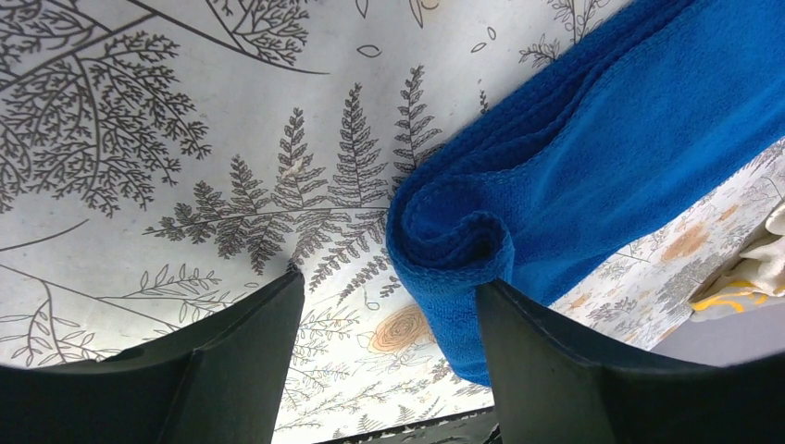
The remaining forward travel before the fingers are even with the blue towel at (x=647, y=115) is 6.0 cm.
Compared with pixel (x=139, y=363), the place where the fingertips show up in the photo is higher.
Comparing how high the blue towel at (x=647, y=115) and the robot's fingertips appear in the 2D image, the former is higher.
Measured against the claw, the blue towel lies right.
